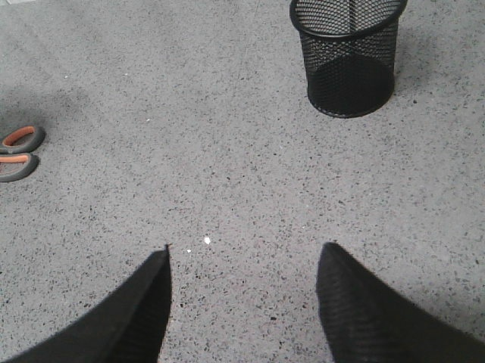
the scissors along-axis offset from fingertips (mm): 323
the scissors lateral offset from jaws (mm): 263 to the left
